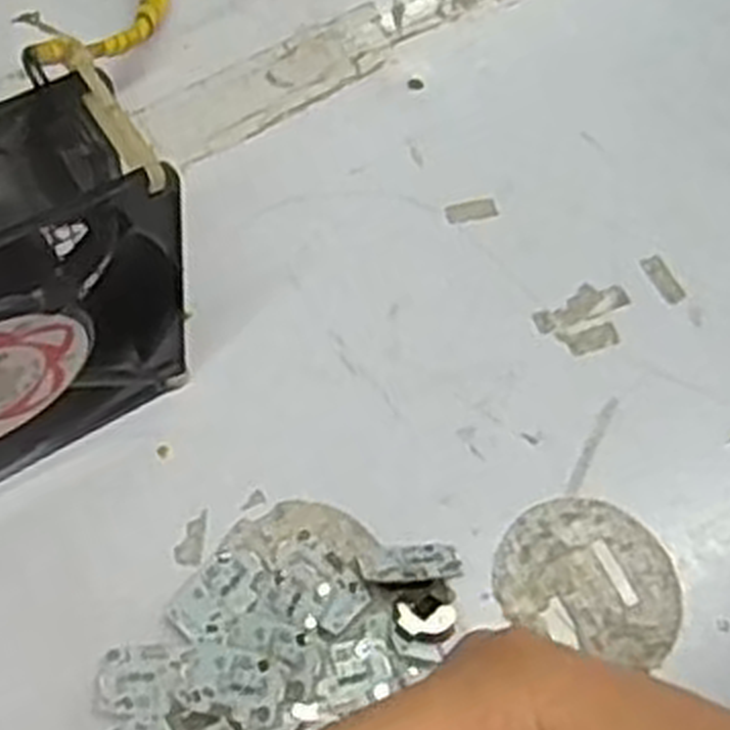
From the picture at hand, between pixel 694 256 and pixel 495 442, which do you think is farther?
pixel 694 256

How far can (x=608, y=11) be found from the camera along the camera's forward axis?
475mm

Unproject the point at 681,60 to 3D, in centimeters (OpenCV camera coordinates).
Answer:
(12.8, -12.4, 46.9)

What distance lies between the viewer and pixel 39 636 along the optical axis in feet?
1.11

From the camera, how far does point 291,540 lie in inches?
13.98

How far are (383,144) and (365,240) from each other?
0.04 m

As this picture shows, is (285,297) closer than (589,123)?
Yes

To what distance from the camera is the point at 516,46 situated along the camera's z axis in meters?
0.46

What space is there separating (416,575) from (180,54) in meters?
0.22

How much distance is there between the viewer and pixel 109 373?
1.145ft

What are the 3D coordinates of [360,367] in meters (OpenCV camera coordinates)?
(-0.002, 0.000, 0.390)

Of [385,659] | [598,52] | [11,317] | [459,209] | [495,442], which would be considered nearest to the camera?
[11,317]

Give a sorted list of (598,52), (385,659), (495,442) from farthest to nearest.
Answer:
1. (598,52)
2. (495,442)
3. (385,659)

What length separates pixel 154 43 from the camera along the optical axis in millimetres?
443

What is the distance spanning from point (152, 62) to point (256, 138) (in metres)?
0.05

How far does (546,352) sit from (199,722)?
16.3cm

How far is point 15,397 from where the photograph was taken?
0.32 m

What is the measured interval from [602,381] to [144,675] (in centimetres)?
17.4

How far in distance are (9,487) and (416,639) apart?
129mm

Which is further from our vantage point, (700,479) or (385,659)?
(700,479)

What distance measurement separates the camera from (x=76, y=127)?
11.00 inches

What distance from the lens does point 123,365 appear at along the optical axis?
35.4 cm

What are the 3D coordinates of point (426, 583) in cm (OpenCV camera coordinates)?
(1.7, 6.1, 34.4)
